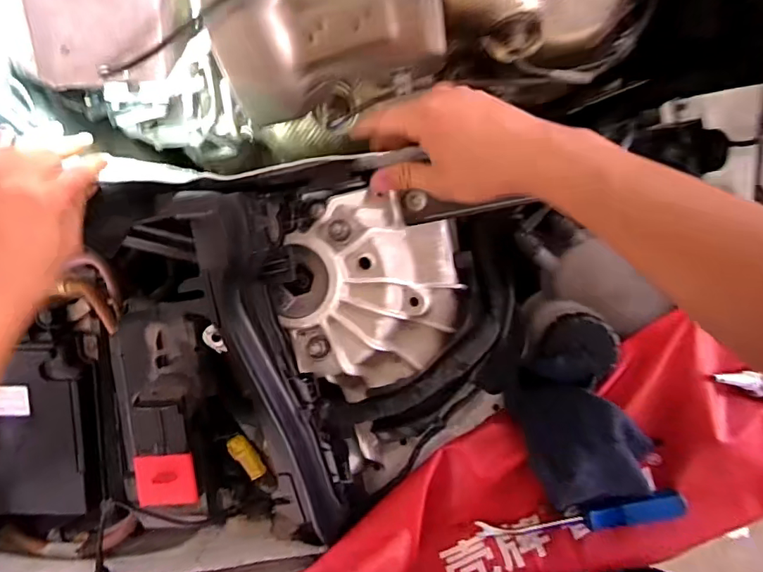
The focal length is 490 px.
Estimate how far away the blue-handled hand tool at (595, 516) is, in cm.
48.9
